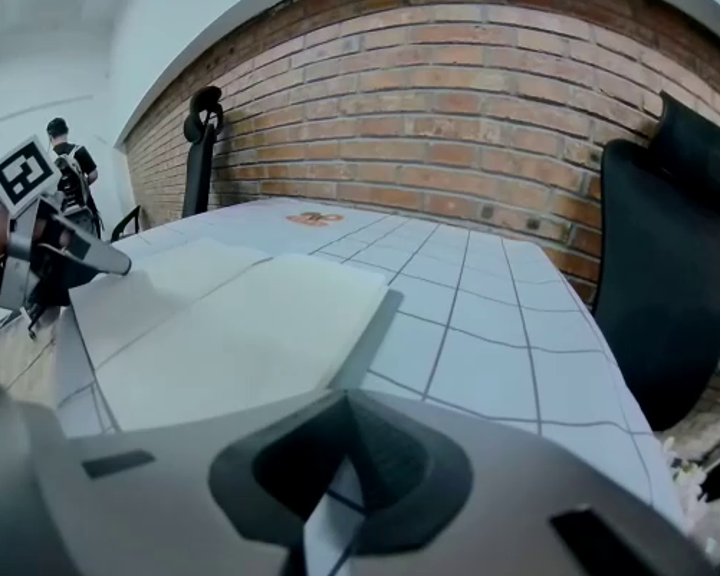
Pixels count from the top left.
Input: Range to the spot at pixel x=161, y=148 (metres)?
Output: 0.991 metres
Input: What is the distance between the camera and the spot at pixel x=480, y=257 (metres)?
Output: 0.302 metres
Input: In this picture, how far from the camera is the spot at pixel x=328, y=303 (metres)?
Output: 0.174 metres
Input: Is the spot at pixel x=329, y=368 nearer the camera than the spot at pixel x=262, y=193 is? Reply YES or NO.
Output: YES
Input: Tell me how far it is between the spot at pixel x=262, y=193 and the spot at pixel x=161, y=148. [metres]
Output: 1.196 metres
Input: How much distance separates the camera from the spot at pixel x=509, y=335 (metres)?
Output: 0.159 metres
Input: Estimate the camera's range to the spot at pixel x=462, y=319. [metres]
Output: 0.176 metres
